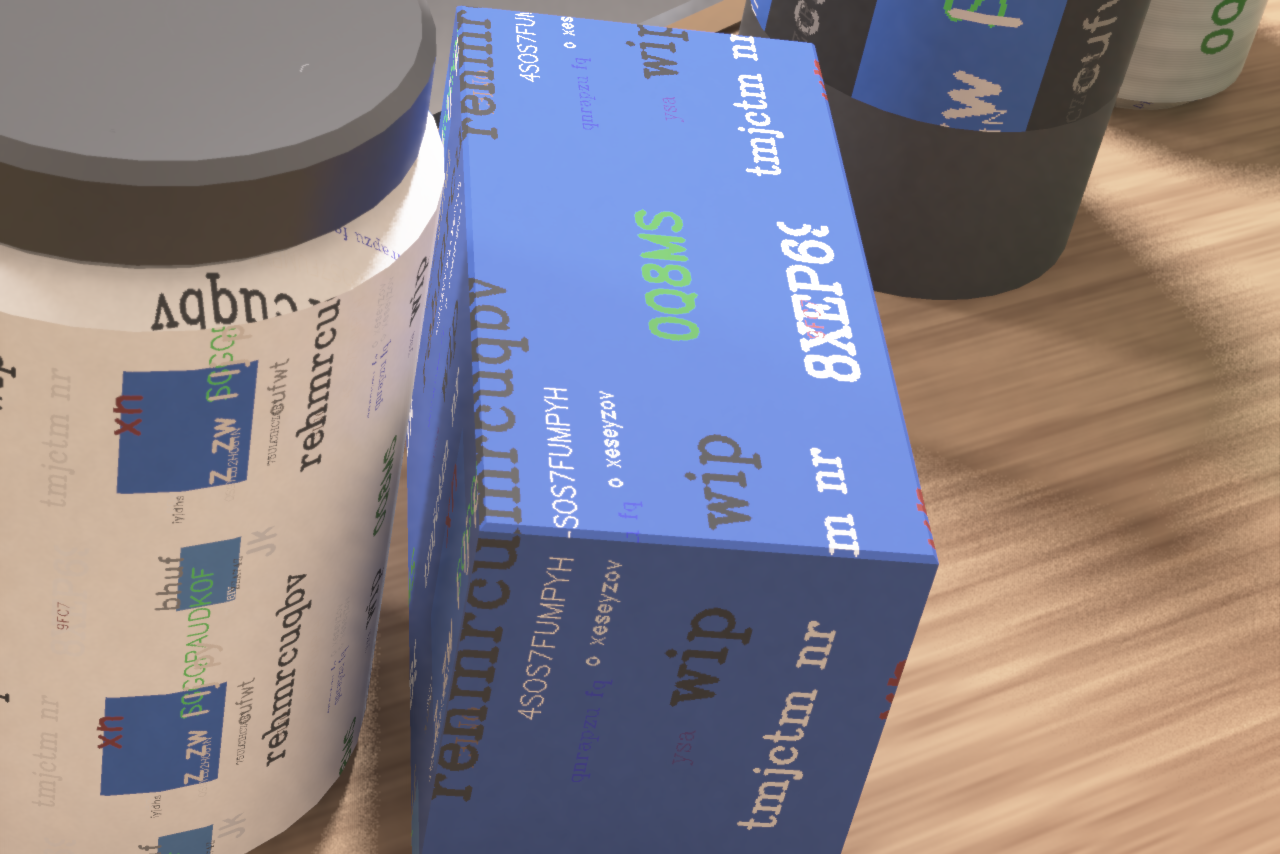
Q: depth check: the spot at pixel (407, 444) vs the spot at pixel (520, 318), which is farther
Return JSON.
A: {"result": "spot at pixel (407, 444)"}
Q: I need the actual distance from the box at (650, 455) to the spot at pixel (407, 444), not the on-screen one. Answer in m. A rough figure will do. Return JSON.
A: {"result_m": 0.11}
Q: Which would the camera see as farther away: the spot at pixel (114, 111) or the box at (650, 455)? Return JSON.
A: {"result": "box at (650, 455)"}
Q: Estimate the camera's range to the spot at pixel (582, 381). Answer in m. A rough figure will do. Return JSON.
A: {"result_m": 0.34}
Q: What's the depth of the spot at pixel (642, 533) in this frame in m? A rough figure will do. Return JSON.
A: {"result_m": 0.32}
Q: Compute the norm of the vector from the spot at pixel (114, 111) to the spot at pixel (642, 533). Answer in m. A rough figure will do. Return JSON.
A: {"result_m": 0.08}
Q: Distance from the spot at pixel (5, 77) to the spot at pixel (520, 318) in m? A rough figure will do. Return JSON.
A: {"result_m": 0.09}
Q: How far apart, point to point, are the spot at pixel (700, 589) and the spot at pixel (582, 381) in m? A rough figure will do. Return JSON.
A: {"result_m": 0.03}
